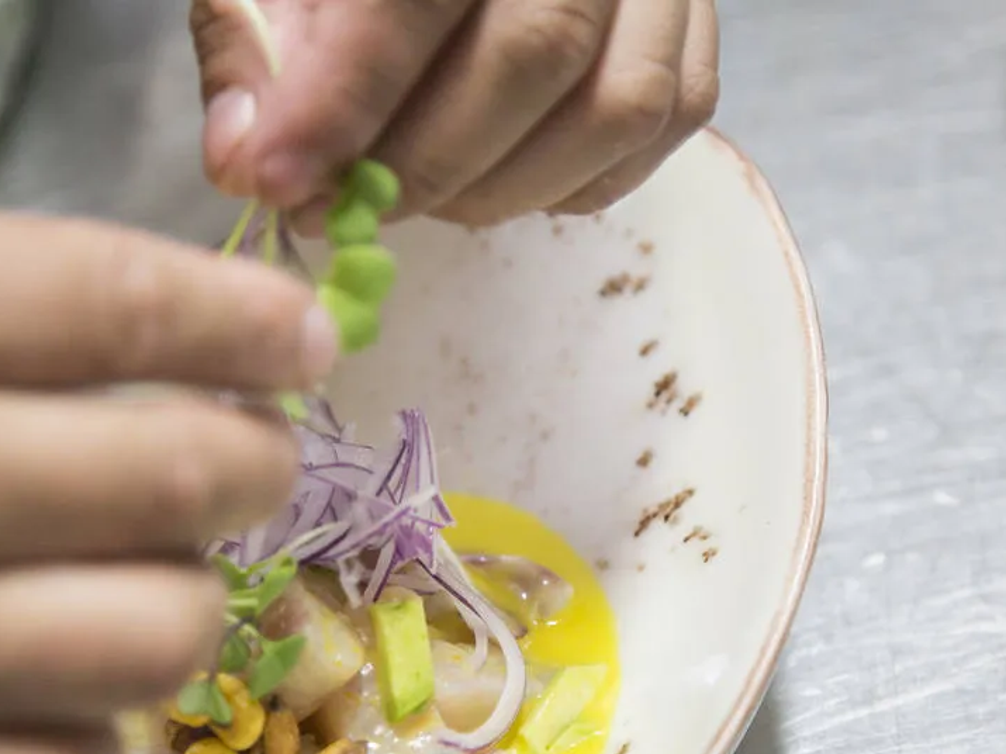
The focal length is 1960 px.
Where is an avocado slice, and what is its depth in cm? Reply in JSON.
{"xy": [403, 657], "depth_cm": 29.3}
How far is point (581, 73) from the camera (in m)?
0.262
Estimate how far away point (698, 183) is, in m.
0.315
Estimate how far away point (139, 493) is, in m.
0.195
